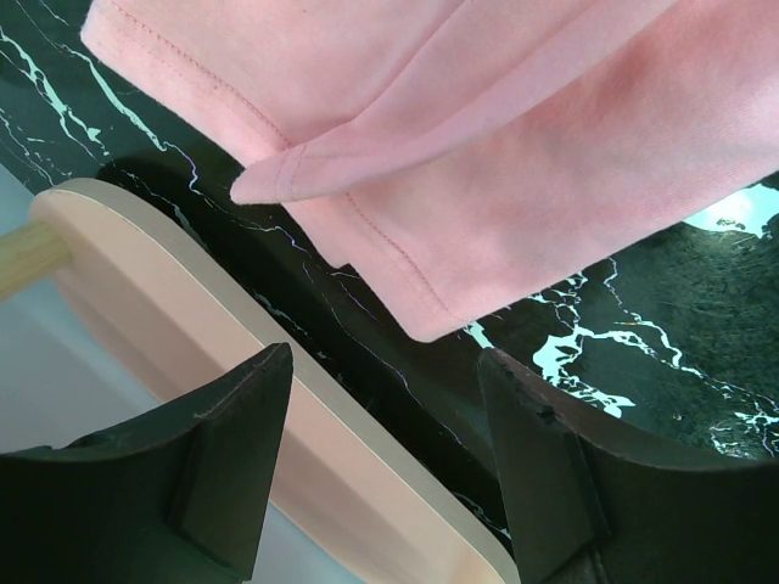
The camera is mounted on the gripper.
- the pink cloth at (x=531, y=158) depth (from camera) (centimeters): 14.2
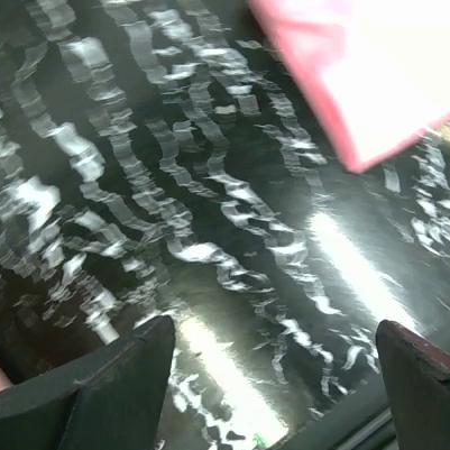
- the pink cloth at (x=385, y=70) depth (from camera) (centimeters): 36.7
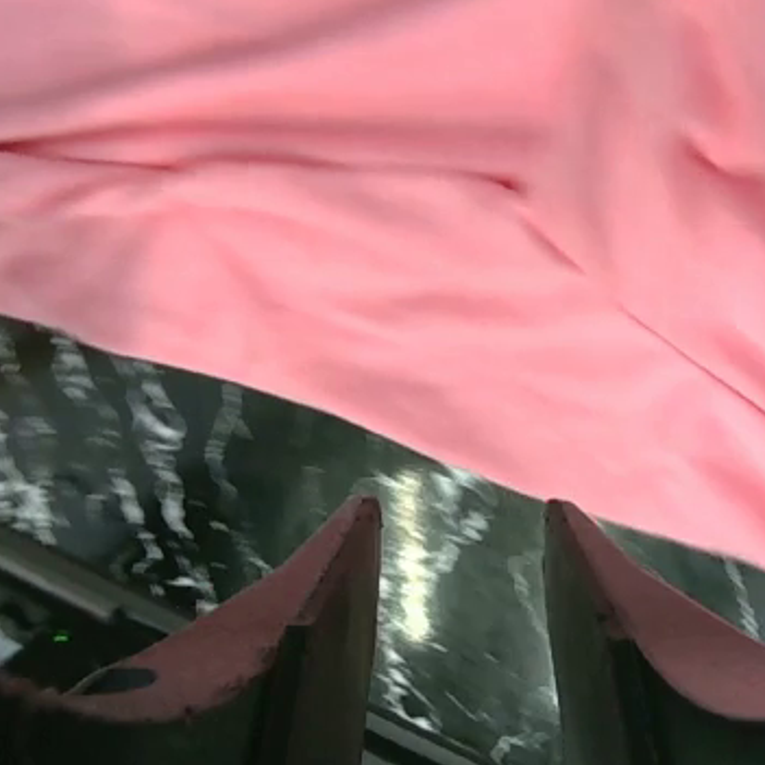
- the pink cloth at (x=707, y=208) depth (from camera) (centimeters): 20.2
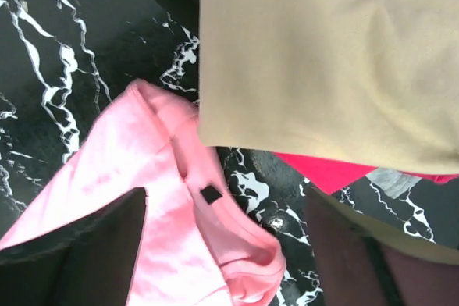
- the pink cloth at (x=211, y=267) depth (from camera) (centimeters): 27.4
